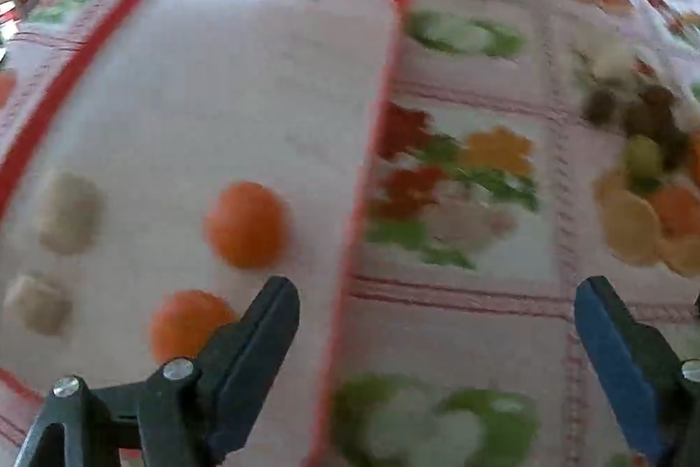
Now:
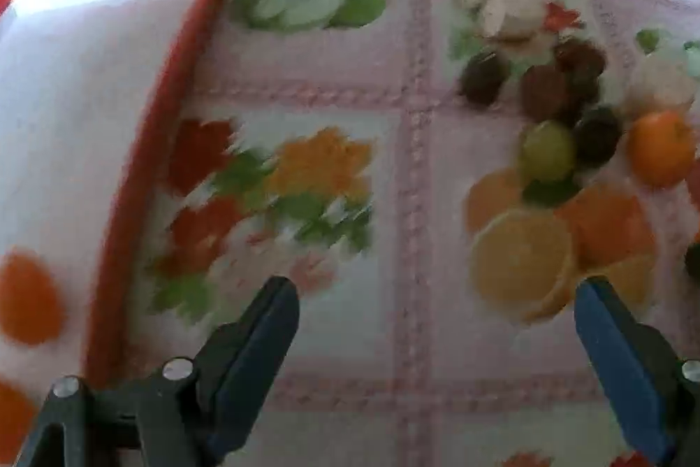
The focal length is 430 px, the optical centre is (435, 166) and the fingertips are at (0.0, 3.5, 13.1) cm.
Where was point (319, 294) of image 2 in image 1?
[506, 237]
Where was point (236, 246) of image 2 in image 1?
[442, 200]
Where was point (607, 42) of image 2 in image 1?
[672, 89]
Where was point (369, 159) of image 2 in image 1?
[529, 151]
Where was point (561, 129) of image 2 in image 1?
[655, 144]
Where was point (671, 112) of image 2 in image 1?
out of view
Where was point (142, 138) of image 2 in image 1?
[377, 113]
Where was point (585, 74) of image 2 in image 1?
[662, 111]
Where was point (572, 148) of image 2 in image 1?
[662, 157]
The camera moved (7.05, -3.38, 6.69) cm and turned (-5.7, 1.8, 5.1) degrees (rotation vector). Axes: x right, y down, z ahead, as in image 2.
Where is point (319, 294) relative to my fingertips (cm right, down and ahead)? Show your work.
Match in image 1: (506, 237)
Lens distortion: small
Corrected for the turn = (506, 237) rotated by (5.7, -1.8, -5.1) degrees = (496, 188)
Parallax in x = 496 - 319 = 177 px
Pixels from centre = 496 - 435 = 61 px
Depth = (focal length · move right - pixels from centre · move ahead) / parallax = (430 · 7.05 - 61 · 6.69) / 177 = (3031.5 - 408.09) / 177 = 2623.41 / 177 = 14.8 cm
Right of the camera ≈ -4.2 cm
Down from the camera ≈ 4.7 cm
From the fingertips = (right, down, depth) - fingertips = (-4.2, 4.7, 14.8) - (0.0, 3.5, 13.1) = (-4.2, 1.2, 1.7) cm
Between the fingers? maybe
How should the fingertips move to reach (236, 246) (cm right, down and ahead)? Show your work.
Match in image 1: (442, 200)
Lens distortion: too large to triangulate
Depth by eye ≈ 14.5 cm
Right of the camera ≈ -7.4 cm
Down from the camera ≈ 2.9 cm
From the fingertips = (right, down, depth) - fingertips = (-7.4, 2.9, 14.5) - (0.0, 3.5, 13.1) = (-7.4, -0.6, 1.4) cm
Between the fingers? no
